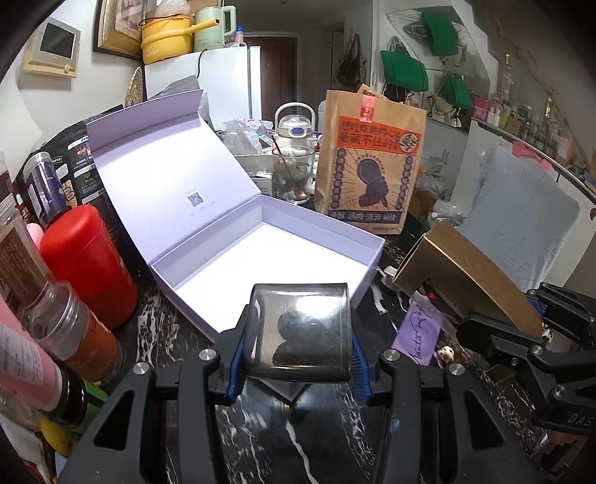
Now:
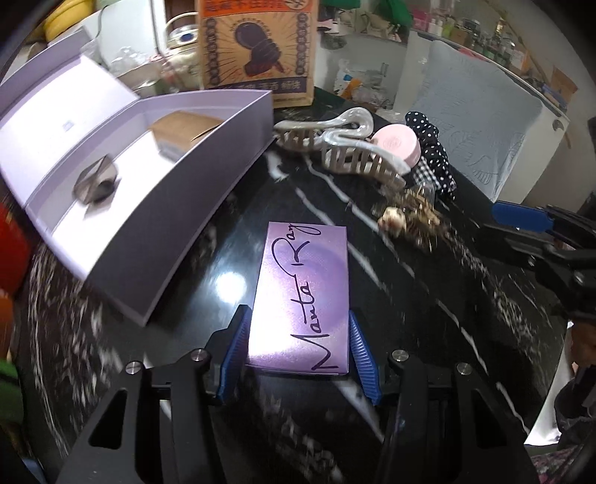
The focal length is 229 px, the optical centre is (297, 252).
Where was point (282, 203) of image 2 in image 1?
[383, 332]
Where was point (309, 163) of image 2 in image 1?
[400, 300]
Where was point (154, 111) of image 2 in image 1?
[273, 209]
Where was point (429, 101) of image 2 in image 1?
[484, 208]
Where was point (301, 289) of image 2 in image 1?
hidden
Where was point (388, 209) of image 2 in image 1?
[445, 347]
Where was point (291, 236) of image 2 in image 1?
hidden
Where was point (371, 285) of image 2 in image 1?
hidden
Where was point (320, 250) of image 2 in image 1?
hidden
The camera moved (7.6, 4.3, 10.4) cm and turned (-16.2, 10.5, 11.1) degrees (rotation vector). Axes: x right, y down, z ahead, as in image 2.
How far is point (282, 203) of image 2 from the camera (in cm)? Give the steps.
In image 1: (383, 332)
Lens distortion: too large to triangulate
Depth by eye ~ 17.6 cm
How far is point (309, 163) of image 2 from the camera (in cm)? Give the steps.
In image 1: (400, 300)
Lens distortion: too large to triangulate
Depth by eye ~ 20.7 cm
